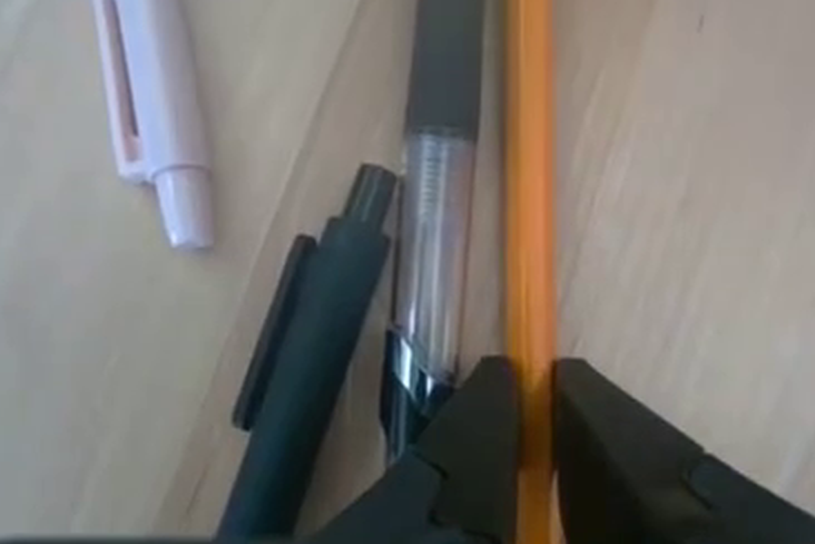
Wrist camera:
Horizontally in the frame, is the hand to the right or left of the dark pen at pixel [286, 393]?

Right

What horizontal direction, left or right, takes the dark pen at pixel [286, 393] to the orange pencil at pixel [528, 137] in this picture?

Right

To reach the orange pencil at pixel [528, 137], does the gripper need to move down or up in the image?

Up

For the dark pen at pixel [286, 393] to reach the orange pencil at pixel [528, 137], which vertical direction in the image does it need to move?

Up

